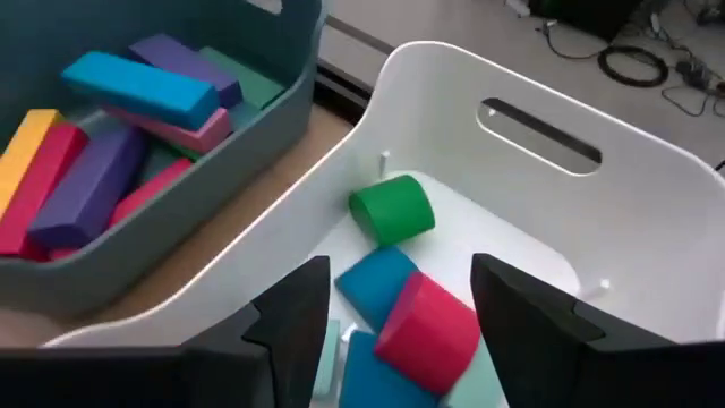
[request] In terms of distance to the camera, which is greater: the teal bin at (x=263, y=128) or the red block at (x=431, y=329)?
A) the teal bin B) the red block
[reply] A
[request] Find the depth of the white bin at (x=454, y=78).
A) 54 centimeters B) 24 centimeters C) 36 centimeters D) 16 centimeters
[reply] D
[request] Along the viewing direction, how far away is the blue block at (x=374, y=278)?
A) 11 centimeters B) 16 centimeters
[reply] B
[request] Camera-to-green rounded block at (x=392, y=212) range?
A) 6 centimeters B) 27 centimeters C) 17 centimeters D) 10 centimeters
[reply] C
